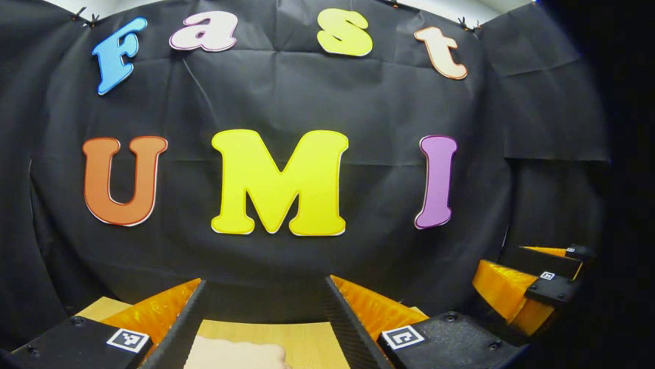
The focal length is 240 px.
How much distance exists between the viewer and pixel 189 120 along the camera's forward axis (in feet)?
1.64

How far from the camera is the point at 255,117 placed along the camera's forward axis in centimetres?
53.9

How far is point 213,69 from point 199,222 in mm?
470

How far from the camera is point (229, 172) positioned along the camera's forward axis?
52.2cm

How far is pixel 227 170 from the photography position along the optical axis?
0.52 metres

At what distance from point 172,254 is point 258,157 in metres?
0.37

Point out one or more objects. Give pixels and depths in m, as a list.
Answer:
- table [315, 355]: 0.454 m

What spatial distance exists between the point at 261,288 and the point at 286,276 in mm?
78

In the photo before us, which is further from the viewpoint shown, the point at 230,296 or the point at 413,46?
the point at 413,46

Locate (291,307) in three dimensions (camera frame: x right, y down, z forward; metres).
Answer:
(-0.079, 0.390, 0.569)

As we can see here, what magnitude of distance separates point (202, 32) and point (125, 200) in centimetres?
62.6

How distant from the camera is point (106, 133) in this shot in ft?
1.43

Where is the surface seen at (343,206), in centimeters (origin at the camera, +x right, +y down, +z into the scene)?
(4.1, 6.3, 58.6)

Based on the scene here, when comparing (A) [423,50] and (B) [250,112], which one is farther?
(A) [423,50]

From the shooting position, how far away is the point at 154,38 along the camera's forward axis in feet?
1.51

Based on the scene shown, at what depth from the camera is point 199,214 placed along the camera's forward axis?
19.94 inches

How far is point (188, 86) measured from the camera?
19.56 inches
